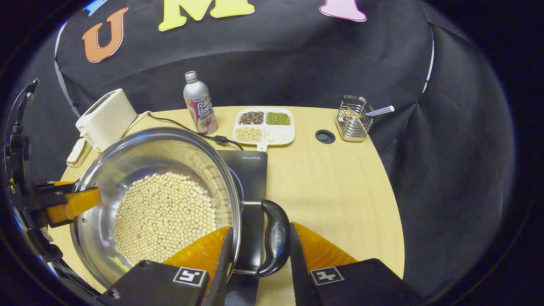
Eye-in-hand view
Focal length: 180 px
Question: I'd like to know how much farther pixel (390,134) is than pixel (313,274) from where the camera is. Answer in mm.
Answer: 644 mm, approximately.

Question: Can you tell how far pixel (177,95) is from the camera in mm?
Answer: Somewhere near 622 mm.

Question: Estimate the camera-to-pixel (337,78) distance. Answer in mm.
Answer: Approximately 551 mm.

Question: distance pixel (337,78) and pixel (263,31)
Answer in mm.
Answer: About 318 mm, straight-line.

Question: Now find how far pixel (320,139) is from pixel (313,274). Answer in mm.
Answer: roughly 395 mm

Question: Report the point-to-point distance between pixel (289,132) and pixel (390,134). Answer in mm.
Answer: Roughly 609 mm in a straight line.

